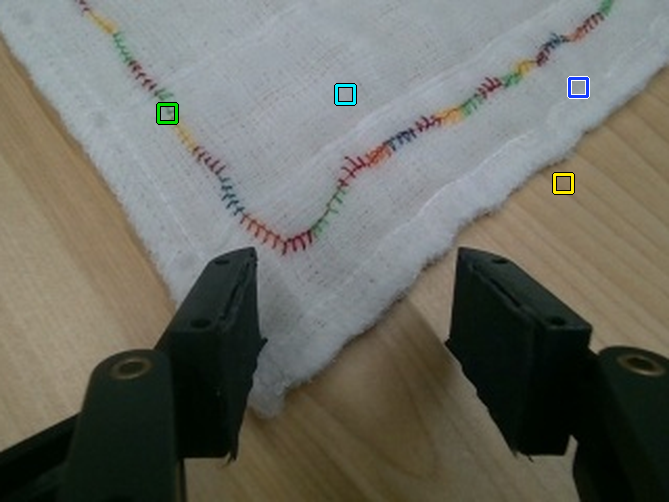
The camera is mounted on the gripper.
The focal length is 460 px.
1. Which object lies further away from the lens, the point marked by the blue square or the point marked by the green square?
the point marked by the blue square
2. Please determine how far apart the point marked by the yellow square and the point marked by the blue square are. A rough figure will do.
~4 centimeters
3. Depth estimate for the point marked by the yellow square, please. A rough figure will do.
~14 centimeters
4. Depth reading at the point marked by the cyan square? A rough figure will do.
~14 centimeters
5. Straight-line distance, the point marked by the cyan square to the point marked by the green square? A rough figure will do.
~5 centimeters
